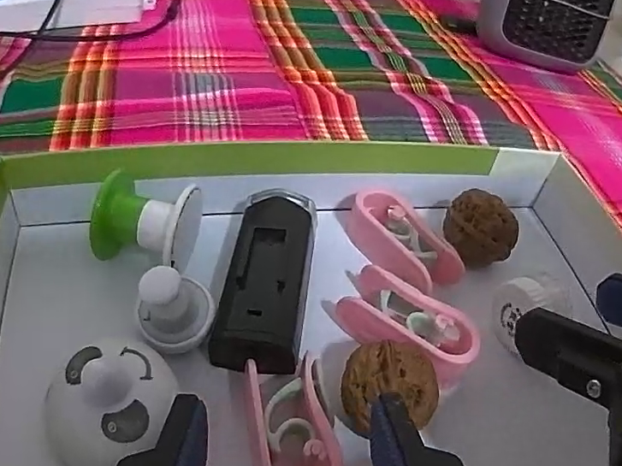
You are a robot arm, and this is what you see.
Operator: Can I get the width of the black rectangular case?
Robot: 2.6cm
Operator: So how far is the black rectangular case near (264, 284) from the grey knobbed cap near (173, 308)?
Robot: 2.9cm
